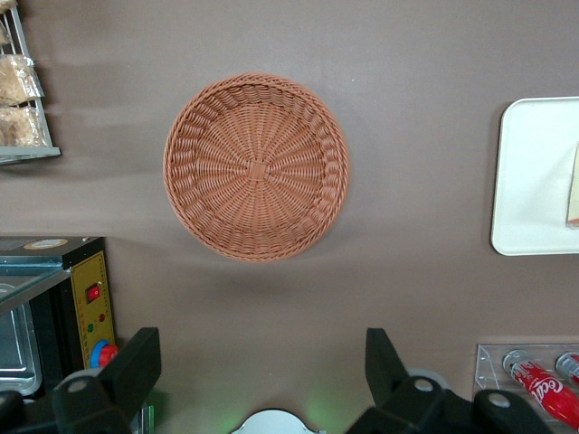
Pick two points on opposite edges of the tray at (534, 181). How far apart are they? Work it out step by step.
Real size ≈ 26.6 cm
Opposite edges: (534, 99), (534, 254)
Size in pixels = 254 - 99 = 155 px
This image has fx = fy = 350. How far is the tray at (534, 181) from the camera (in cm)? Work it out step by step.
Depth = focal length × real size / size in pixels = 350 × 26.6 / 155 = 60.1 cm
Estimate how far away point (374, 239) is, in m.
0.625
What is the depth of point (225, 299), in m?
0.655
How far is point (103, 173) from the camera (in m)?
0.610
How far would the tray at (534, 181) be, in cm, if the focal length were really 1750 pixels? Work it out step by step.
Depth = focal length × real size / size in pixels = 1750 × 26.6 / 155 = 300.3 cm
